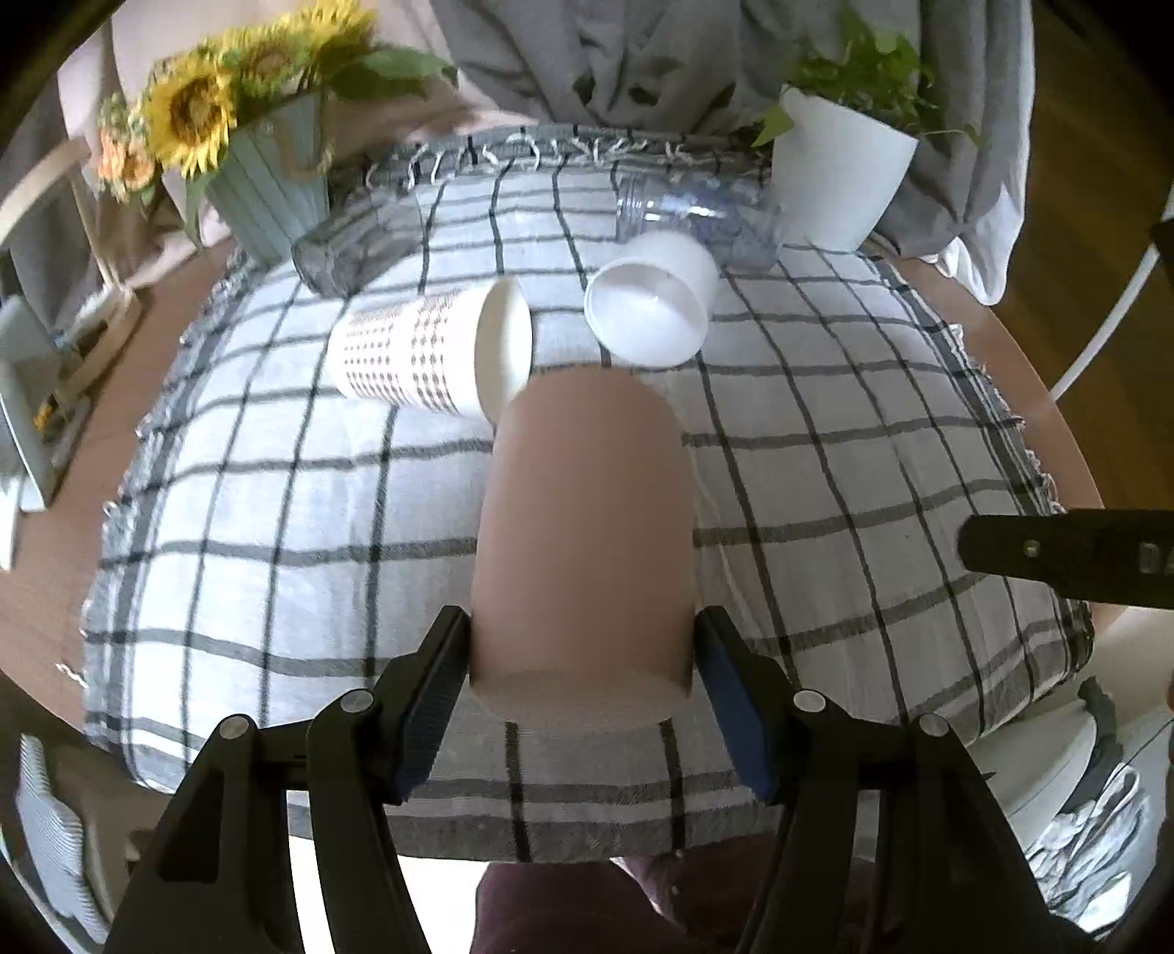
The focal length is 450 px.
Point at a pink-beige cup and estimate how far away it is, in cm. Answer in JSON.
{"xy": [585, 594], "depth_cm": 9.8}
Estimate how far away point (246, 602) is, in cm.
17.6
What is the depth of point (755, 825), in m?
0.14
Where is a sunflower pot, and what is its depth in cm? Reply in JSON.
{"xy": [266, 190], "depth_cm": 25.5}
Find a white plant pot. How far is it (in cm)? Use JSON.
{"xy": [837, 170], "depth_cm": 27.2}
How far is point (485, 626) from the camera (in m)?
0.10
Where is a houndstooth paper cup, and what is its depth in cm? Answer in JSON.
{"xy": [454, 352], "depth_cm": 17.6}
